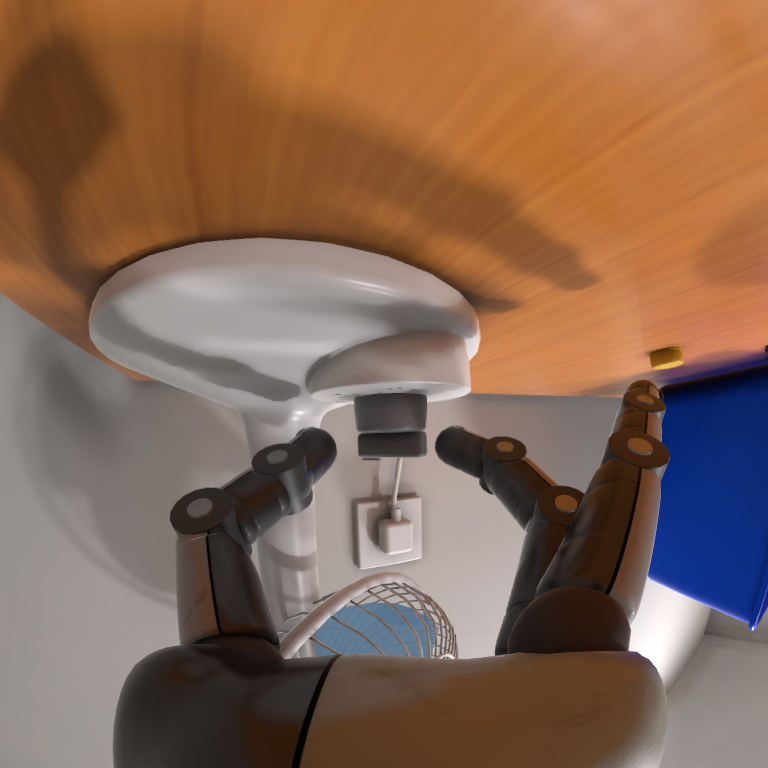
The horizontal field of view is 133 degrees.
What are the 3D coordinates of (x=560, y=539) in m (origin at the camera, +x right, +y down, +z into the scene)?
(0.044, 0.039, 0.067)

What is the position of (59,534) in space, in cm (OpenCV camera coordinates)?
(-36.7, 17.0, 21.5)

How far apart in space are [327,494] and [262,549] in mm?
210

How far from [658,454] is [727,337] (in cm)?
23.4

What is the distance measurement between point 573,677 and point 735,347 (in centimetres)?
35.5

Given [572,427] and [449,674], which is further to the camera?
[572,427]

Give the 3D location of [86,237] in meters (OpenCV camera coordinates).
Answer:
(-0.087, -0.043, 0.062)

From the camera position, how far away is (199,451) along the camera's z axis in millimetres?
306

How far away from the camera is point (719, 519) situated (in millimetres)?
252

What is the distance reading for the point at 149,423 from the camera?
11.34 inches

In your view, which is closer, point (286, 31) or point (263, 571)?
point (286, 31)

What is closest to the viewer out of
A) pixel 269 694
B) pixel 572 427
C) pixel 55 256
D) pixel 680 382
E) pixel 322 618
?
pixel 269 694

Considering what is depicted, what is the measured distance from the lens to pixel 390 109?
0.044 metres

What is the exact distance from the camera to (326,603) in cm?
12.6

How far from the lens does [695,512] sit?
0.299 metres

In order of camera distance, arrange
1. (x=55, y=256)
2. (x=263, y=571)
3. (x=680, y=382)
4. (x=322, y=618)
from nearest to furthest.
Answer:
(x=55, y=256) < (x=322, y=618) < (x=263, y=571) < (x=680, y=382)

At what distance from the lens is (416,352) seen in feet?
0.369

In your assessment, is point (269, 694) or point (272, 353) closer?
point (269, 694)

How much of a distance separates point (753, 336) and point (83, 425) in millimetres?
649

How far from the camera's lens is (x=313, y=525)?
16.0 cm

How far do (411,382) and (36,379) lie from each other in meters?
0.430

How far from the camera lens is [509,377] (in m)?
0.315

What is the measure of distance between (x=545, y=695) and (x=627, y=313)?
0.173 meters
